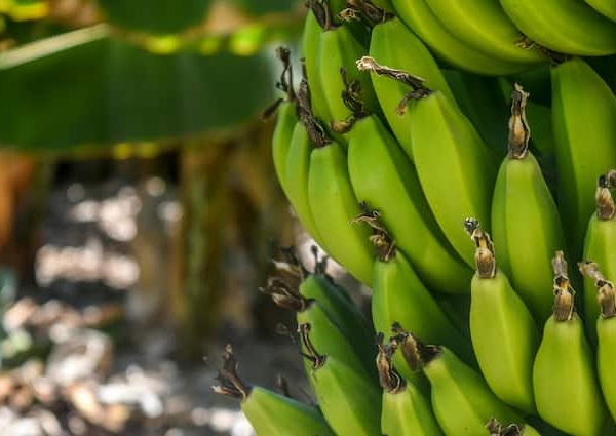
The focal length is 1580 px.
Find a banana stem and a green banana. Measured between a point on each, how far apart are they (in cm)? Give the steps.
Banana stem: at (397, 77), depth ≈ 81.3 cm
Green banana: at (525, 218), depth ≈ 80.4 cm
Difference across the image ≈ 9.7 cm
Depth difference = 81.3 - 80.4 = 0.9 cm
Straight-line distance = sqrt(difference across the image^2 + depth difference^2) = sqrt(9.7^2 + 0.9^2) = 9.7 cm
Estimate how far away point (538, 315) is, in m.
0.824
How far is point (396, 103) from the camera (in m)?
0.847
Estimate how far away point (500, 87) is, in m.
0.947
